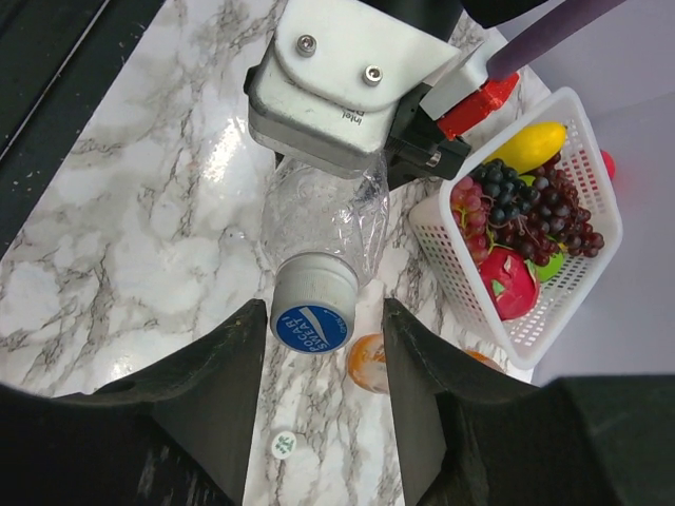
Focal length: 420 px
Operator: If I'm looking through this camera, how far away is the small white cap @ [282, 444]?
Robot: The small white cap @ [282, 444] has a depth from the camera of 16.8 inches.
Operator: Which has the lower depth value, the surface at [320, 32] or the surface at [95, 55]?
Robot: Out of the surface at [320, 32] and the surface at [95, 55], closest to the camera is the surface at [320, 32].
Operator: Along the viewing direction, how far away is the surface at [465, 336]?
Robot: The surface at [465, 336] sits 23.6 inches from the camera.
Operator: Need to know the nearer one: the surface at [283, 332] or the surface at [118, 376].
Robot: Of the surface at [283, 332] and the surface at [118, 376], the shallower in depth is the surface at [283, 332].
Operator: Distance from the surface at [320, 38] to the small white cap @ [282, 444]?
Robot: The straight-line distance between the small white cap @ [282, 444] and the surface at [320, 38] is 16.1 inches.
